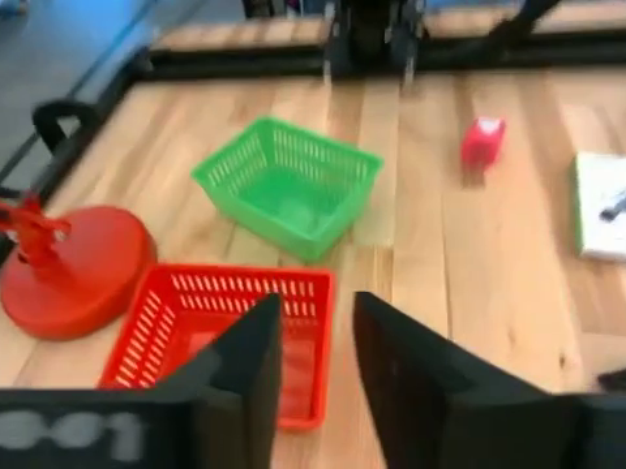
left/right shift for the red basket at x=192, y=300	4 in left
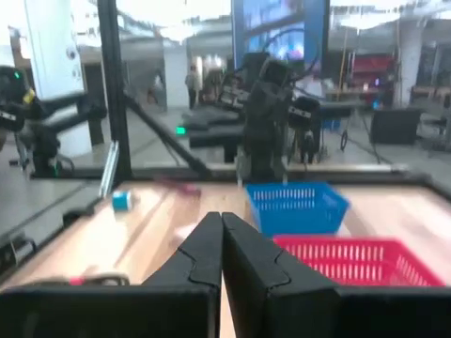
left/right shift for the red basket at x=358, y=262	8 in right
